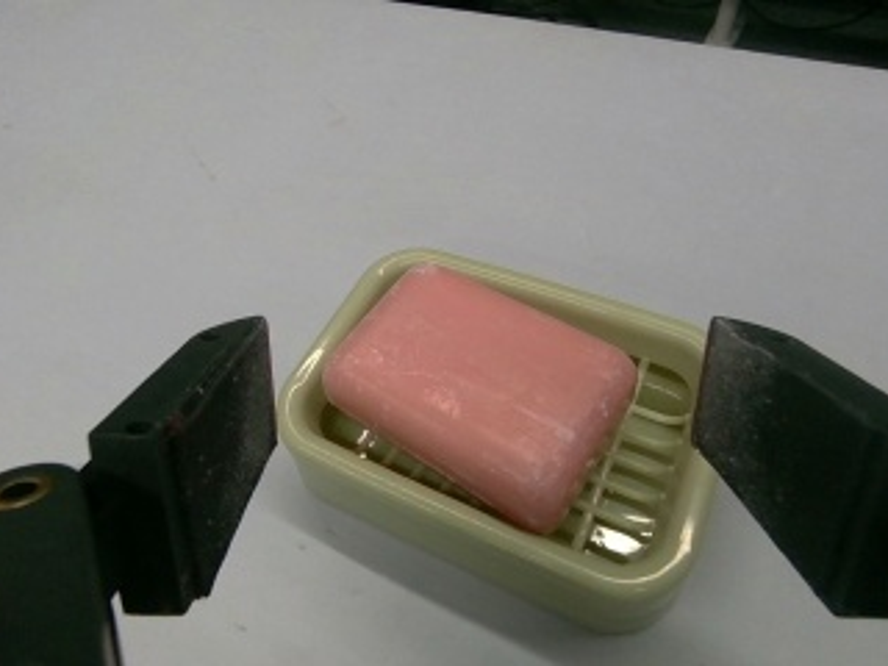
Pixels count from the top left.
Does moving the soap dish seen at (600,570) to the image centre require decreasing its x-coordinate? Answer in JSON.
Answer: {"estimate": "yes"}
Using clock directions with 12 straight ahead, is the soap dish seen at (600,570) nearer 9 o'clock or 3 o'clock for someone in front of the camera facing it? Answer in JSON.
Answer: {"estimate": "9 o'clock"}
